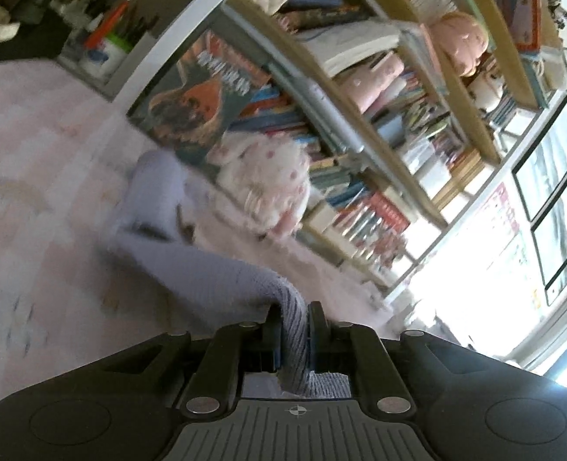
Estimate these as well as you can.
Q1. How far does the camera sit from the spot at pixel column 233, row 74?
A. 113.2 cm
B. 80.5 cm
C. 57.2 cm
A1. C

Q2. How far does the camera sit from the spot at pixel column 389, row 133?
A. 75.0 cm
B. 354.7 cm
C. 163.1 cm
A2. A

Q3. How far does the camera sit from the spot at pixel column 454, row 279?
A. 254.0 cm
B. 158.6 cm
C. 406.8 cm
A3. B

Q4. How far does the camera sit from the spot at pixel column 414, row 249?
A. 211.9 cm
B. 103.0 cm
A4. B

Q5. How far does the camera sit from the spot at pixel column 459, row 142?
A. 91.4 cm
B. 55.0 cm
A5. A

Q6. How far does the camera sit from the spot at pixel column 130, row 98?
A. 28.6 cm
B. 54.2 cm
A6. B

